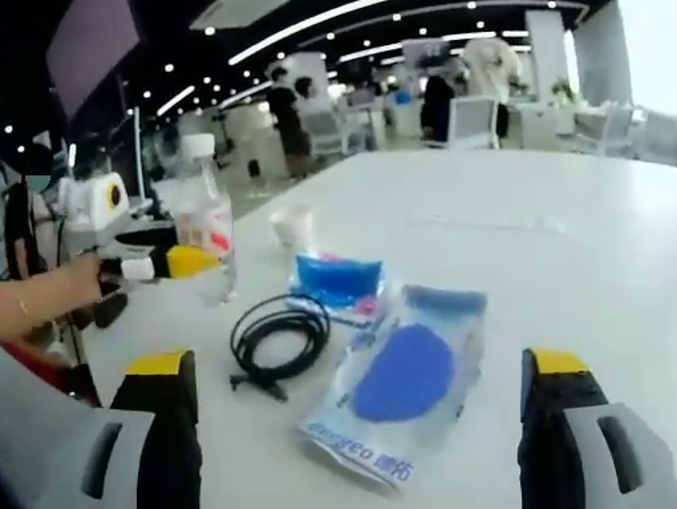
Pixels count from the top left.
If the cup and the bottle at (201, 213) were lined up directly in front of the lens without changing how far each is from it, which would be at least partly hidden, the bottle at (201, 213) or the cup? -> the cup
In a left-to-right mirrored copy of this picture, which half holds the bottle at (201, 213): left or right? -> right
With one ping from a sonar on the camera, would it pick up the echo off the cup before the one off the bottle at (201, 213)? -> no
